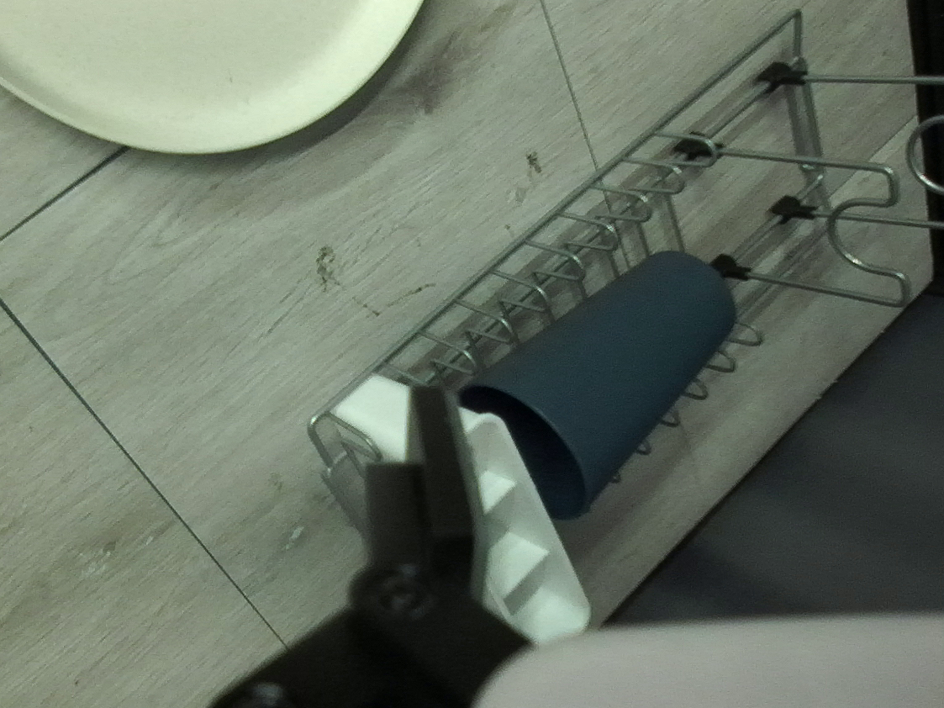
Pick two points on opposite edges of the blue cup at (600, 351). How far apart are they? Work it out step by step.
True size: about 7.2 cm
Edges: (569, 312), (656, 422)
Size in pixels = sqrt((656 - 569)^2 + (422 - 312)^2) = 140 px
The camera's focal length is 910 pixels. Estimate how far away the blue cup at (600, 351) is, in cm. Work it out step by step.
Distance from the camera = focal length * true size / size in pixels = 910 * 7.2 / 140 = 46.8 cm
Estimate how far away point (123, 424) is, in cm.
41.7
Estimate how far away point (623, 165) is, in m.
0.534
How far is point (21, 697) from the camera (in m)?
0.433
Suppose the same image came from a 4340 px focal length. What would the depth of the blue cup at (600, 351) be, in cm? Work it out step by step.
Distance from the camera = focal length * true size / size in pixels = 4340 * 7.2 / 140 = 223.2 cm
